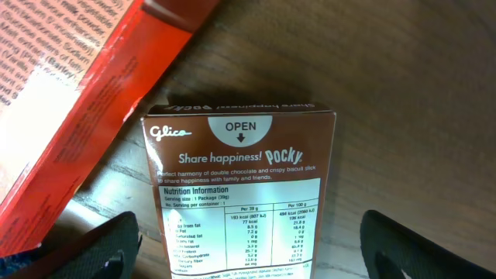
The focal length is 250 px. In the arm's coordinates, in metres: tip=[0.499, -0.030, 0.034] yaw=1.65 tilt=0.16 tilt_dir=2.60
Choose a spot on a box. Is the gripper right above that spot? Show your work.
Box: at (238, 156)
Going straight down, the gripper lands at: (242, 208)
Gap right in the picture ≈ -0.002 m
Gap up in the picture ≈ 0.024 m
Picture right, in the arm's axes = (cos(yaw), sin(yaw)) = (cos(1.65), sin(1.65)) = (-0.079, 0.997)
Picture up, in the arm's axes = (-sin(yaw), cos(yaw)) = (-0.997, -0.079)
Move = gap right · picture right + gap up · picture up = -0.002 · (-0.079, 0.997) + 0.024 · (-0.997, -0.079) = (-0.024, -0.004) m
Goal = tip + move = (0.499, -0.030) + (-0.024, -0.004) = (0.475, -0.034) m
Length of the move = √((-0.024)² + (-0.004)²) = 0.024 m
Lined up (within 0.02 m)? 0.024 ≥ 0.02, so no
